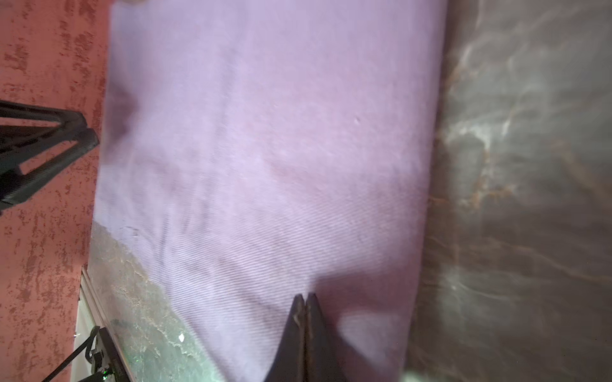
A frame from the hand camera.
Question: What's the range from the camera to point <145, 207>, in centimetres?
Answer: ~19.6 cm

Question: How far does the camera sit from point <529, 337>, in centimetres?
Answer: ~7.1 cm

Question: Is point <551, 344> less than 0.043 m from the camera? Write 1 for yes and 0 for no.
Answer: 0

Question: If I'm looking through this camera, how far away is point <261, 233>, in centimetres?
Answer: ~10.8 cm

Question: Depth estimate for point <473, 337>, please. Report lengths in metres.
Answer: ~0.079 m

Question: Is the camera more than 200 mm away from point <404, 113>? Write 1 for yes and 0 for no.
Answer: 0

